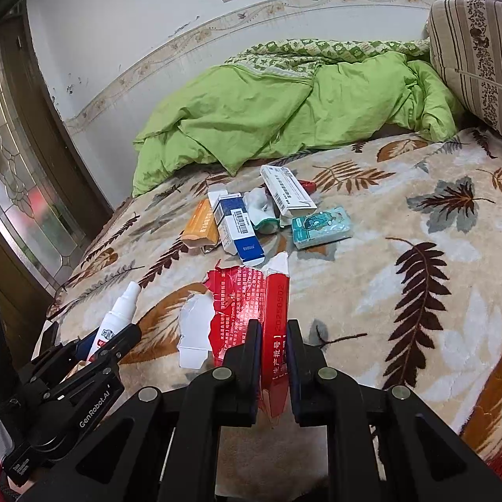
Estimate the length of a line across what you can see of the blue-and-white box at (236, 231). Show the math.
Actual size: about 5.2 cm
Edge pixels: (220, 238), (252, 225)
Size in pixels = sqrt((252 - 220)^2 + (238 - 225)^2) = 35 px
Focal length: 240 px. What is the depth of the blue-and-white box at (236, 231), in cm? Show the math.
Distance from the camera = focal length * actual size / size in pixels = 240 * 5.2 / 35 = 35.7 cm
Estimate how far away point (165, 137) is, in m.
0.630
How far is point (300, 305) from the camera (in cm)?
24.3
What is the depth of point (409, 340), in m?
0.170
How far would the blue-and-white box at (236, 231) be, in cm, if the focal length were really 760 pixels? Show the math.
Distance from the camera = focal length * actual size / size in pixels = 760 * 5.2 / 35 = 112.9 cm
